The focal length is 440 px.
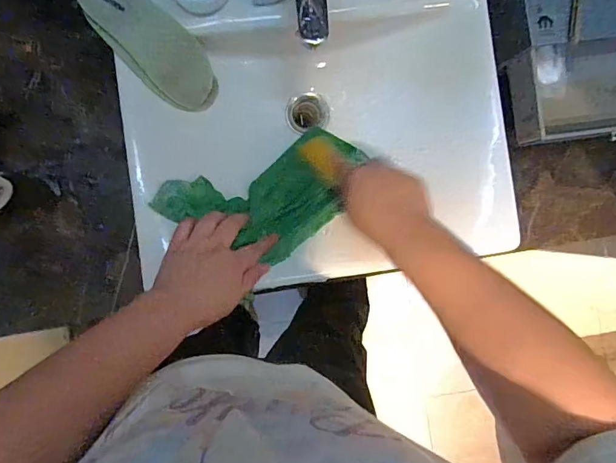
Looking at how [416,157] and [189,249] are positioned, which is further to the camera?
[416,157]

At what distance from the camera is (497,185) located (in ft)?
1.898

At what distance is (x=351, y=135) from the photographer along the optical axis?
641mm

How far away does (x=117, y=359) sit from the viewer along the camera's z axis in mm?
384

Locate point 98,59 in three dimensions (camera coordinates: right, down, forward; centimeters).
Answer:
(-32.4, -26.6, 65.4)

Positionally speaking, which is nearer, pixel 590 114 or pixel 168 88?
pixel 168 88

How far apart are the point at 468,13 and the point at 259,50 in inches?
10.57

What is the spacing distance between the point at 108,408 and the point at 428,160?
48.5 cm

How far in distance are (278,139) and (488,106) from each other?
0.930ft

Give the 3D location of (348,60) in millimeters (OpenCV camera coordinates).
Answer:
(55, -239, 604)

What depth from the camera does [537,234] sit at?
711 millimetres

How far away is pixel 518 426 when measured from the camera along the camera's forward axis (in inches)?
14.07

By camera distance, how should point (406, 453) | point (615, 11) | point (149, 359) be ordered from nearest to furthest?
point (406, 453)
point (149, 359)
point (615, 11)

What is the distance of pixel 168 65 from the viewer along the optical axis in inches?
20.30

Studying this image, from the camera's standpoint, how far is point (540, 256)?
163.7cm

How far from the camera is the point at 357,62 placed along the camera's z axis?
603mm

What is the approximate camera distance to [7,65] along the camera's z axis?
611 mm

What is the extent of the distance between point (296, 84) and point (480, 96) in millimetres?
245

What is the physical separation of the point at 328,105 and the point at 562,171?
0.385 m

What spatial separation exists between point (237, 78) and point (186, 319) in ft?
1.087

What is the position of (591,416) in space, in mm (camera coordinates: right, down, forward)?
(187, 121, 310)

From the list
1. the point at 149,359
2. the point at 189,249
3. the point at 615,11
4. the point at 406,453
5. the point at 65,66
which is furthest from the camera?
the point at 65,66

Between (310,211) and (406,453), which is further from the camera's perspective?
(310,211)
